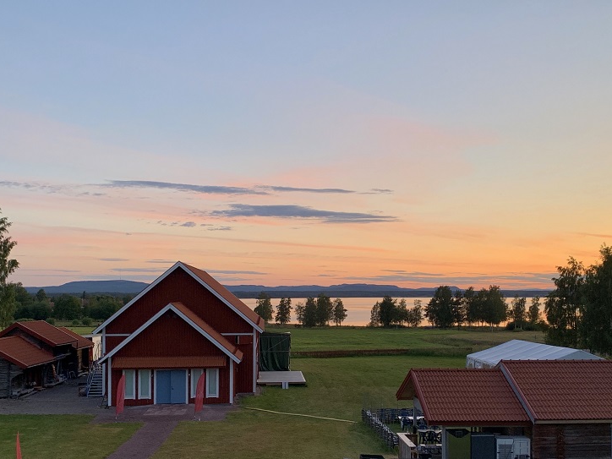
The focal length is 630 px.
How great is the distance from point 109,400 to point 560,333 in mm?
40799

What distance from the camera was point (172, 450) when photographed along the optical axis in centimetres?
2122

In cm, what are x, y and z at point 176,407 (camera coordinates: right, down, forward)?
(-611, 836, 2970)

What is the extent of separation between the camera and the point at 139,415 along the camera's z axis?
2783 centimetres

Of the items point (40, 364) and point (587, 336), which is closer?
point (40, 364)

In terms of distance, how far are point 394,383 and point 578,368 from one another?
18543 mm

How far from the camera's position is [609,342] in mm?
50470

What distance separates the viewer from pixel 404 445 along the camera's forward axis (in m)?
20.1

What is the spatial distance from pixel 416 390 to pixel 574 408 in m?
4.68

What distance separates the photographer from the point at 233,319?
34.5m

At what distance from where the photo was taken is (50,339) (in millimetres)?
37061

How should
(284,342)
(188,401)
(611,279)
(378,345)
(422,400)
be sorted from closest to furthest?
(422,400)
(188,401)
(284,342)
(611,279)
(378,345)

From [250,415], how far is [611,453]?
14879mm

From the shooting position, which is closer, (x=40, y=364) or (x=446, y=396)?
(x=446, y=396)

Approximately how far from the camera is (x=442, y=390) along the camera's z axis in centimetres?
1955

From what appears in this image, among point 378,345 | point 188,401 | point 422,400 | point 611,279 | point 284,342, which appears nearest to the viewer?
point 422,400

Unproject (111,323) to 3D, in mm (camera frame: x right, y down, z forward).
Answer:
(-10345, 4982, 33468)

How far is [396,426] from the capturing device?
83.8ft

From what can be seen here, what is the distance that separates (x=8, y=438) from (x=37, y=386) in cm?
1247

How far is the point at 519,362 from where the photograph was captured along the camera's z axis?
20922 mm

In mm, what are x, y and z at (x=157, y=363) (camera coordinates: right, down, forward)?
(-7094, 6386, 30140)

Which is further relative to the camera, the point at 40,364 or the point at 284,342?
the point at 284,342

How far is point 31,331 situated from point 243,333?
12647 millimetres
